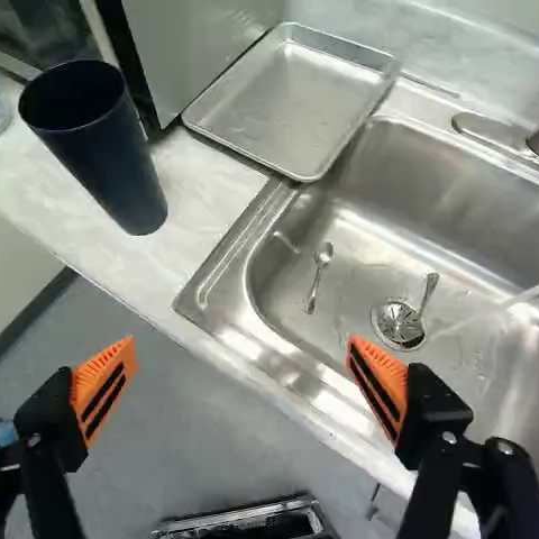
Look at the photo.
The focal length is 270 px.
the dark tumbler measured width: 80 millimetres
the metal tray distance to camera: 440 millimetres
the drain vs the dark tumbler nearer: the dark tumbler
